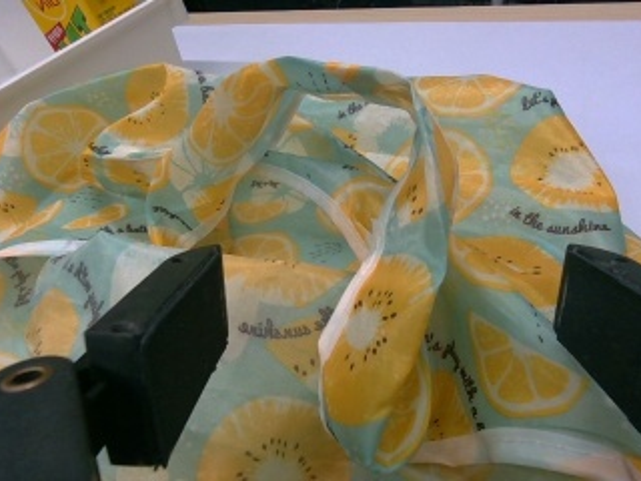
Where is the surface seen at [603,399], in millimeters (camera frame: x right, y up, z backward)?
(57, -32, -82)

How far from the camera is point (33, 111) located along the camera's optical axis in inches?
8.28

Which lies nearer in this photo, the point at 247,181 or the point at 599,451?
the point at 599,451

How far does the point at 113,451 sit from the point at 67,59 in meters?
0.276

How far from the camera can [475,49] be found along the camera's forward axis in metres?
0.337

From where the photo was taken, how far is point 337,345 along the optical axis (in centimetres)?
11.7

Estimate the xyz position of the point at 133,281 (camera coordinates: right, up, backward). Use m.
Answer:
(-0.050, -0.011, -0.121)

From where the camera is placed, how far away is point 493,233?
15.8 centimetres

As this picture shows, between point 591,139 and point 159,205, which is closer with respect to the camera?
point 159,205

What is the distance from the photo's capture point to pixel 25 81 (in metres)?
0.254

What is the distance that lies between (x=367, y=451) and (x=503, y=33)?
14.13 inches

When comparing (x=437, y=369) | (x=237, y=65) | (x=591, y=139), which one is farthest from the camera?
(x=237, y=65)

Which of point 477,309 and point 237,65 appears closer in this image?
point 477,309

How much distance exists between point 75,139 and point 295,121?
0.117 m

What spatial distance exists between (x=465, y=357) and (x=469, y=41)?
310mm

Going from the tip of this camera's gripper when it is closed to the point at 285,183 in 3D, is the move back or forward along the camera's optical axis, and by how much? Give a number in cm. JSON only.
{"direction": "forward", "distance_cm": 5.4}

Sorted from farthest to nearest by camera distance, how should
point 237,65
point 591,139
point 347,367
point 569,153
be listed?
point 237,65 > point 591,139 > point 569,153 > point 347,367

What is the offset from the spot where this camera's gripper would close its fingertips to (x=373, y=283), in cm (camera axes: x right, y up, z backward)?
(-0.2, -0.5, -0.6)

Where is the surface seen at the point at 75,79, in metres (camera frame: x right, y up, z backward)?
(-0.152, 0.100, -0.280)

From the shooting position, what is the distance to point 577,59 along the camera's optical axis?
0.298 meters

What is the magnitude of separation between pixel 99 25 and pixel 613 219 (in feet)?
1.139

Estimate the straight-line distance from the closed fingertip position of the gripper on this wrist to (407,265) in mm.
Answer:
5

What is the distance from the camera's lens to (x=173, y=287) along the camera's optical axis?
0.078m

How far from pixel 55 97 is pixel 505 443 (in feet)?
0.756

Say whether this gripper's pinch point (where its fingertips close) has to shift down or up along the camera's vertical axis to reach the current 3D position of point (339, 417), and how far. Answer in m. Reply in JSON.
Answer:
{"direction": "down", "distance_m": 0.037}

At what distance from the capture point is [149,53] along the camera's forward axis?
330 millimetres

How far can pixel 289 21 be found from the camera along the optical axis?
1.512 feet
